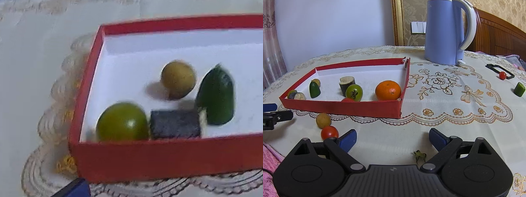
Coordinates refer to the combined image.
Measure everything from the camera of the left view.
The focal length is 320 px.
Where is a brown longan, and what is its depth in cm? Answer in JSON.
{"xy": [178, 79], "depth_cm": 24.2}
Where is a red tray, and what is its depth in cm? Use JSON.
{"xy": [230, 154], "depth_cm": 17.6}
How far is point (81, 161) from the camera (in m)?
0.170
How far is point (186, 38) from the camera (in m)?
0.326
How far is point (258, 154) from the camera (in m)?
0.179
